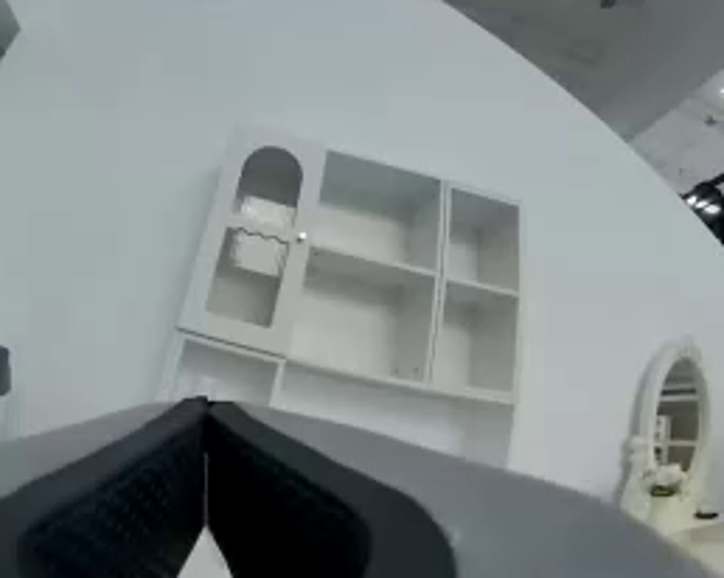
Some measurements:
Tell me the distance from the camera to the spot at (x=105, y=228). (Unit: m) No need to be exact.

1.2 m

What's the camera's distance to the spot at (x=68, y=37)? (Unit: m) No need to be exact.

1.3 m

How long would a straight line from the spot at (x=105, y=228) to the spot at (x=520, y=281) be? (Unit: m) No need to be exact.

1.3 m

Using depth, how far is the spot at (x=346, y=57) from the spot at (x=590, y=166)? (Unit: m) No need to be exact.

1.2 m

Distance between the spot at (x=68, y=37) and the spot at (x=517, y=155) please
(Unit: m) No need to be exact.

2.0 m

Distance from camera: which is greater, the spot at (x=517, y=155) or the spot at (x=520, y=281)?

the spot at (x=517, y=155)

